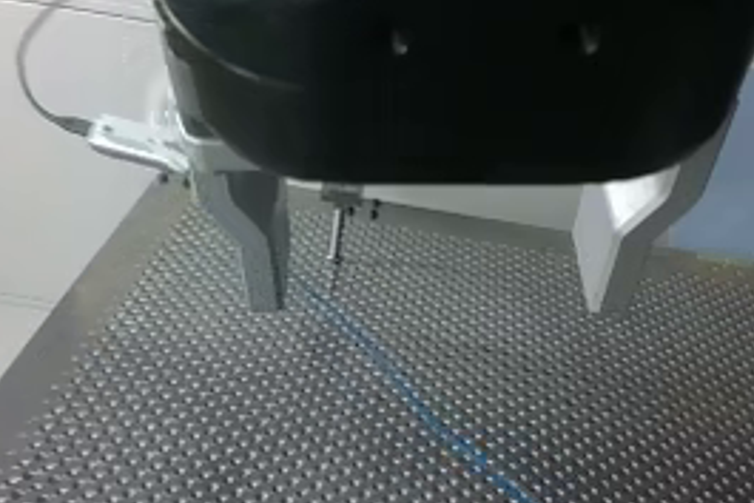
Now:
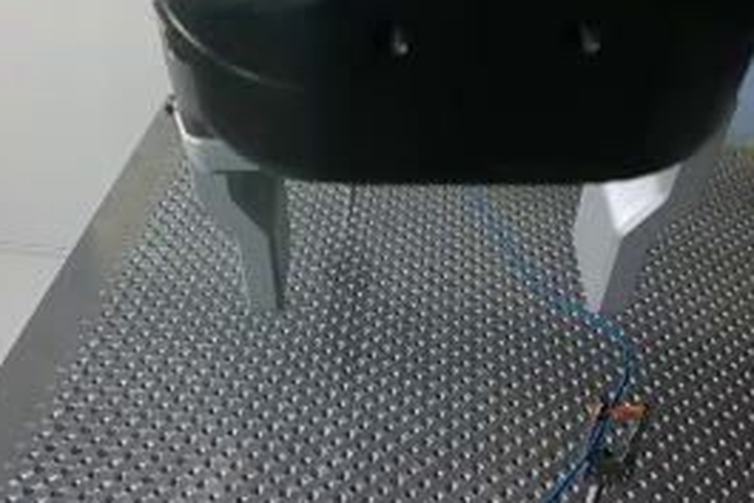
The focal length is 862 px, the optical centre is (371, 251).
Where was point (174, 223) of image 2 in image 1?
[155, 293]
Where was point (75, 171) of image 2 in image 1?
[64, 226]
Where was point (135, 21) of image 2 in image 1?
[139, 86]
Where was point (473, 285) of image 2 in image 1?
[445, 380]
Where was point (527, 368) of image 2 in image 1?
[492, 469]
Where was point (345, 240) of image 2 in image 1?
[322, 324]
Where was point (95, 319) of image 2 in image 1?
[64, 385]
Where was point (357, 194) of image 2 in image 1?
[341, 270]
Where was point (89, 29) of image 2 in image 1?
[94, 91]
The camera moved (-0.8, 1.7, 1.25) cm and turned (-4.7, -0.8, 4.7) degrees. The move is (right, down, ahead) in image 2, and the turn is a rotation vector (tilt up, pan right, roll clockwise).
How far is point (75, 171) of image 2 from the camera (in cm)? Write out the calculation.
Match in image 1: (64, 226)
Lens distortion: small
Without the rotation = (64, 226) rotated by (4.7, 0.8, -4.7) degrees = (72, 180)
Disparity in y = 180 - 171 = 9 px, too small to triangulate
Depth ~ 176.5 cm
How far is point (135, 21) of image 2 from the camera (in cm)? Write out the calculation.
Match in image 1: (139, 86)
Lens distortion: small
Without the rotation = (139, 86) rotated by (4.7, 0.8, -4.7) degrees = (132, 32)
Disparity in y = 32 - 21 = 11 px
Pixels from centre = 32 - 251 = -219 px
Depth = (focal length * move down - pixels from centre * move ahead) / disparity = (862 * 1.7 - (-219) * 1.25) / 11 = (1465.4 - (-273.75)) / 11 = 1739.15 / 11 = 158.1 cm
